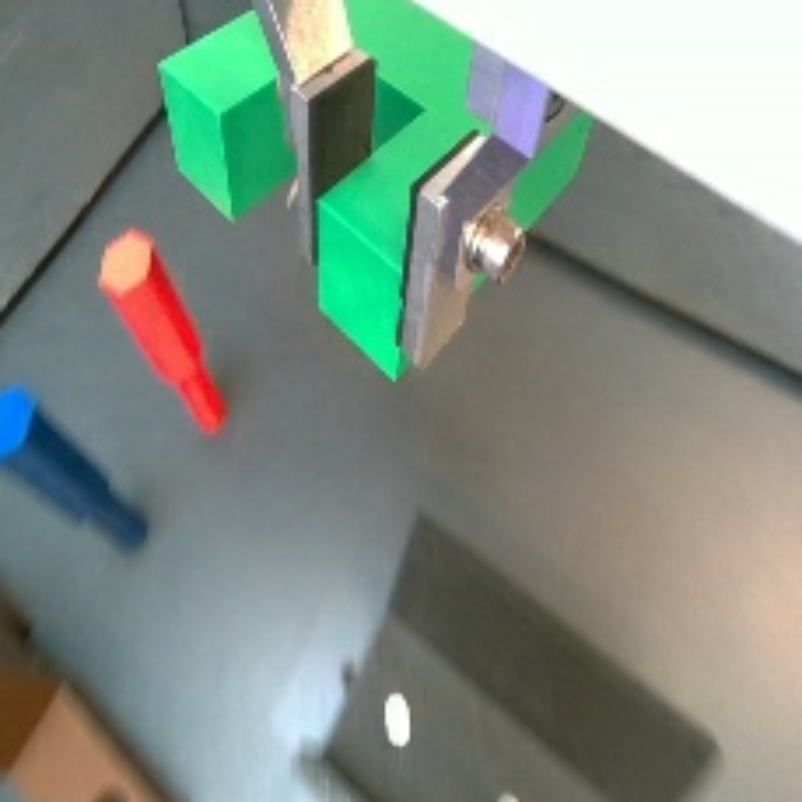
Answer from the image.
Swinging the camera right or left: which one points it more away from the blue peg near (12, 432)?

Right

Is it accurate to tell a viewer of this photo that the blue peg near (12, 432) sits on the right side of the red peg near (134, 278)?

No

